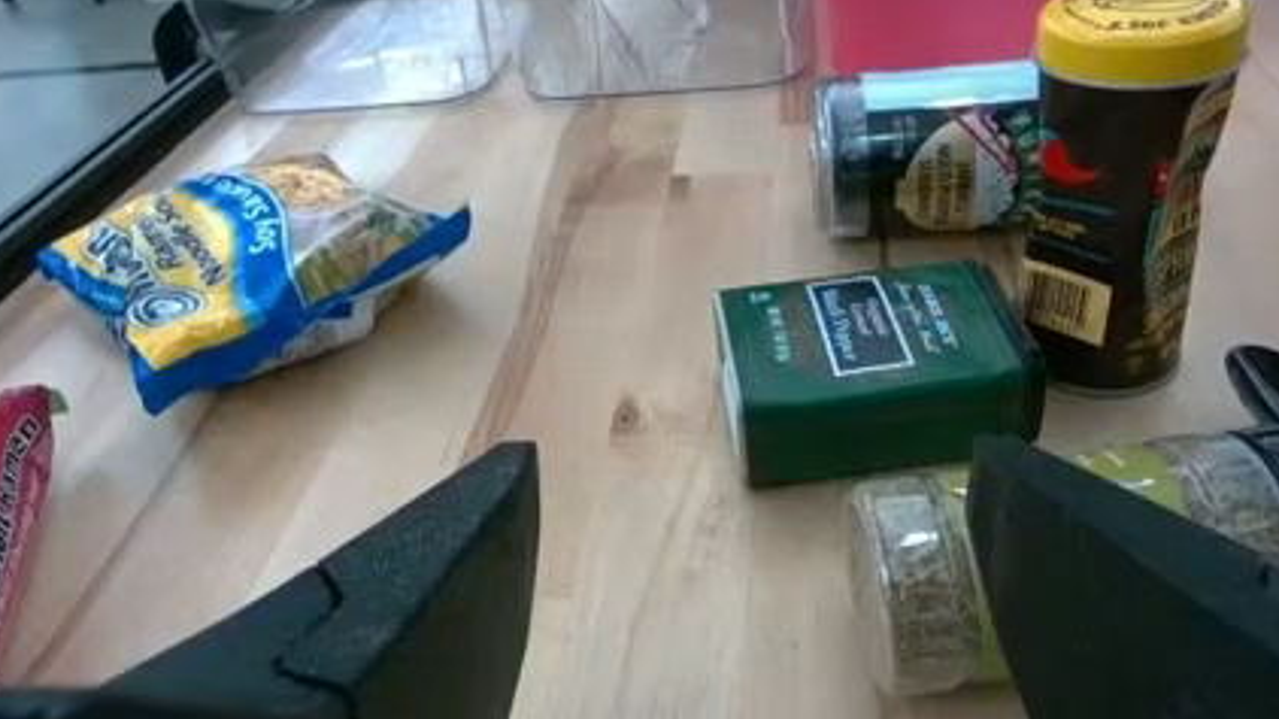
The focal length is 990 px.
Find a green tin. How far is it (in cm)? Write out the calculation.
Pixel: (883, 359)
Opposite edges: (726, 390), (1036, 350)
Size in the image = √((1036 − 726)² + (390 − 350)²) = 313 px
Actual size ≈ 8.2 cm
Distance = focal length × actual size / size in the image = 990 × 8.2 / 313 = 25.9 cm
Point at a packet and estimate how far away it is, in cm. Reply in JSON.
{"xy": [237, 271], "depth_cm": 33.1}
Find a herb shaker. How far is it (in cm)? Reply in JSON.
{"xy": [1268, 483], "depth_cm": 19.6}
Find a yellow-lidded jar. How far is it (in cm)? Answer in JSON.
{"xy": [1138, 37], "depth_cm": 22.8}
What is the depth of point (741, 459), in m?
0.264
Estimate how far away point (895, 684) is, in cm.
19.9
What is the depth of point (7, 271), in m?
0.411
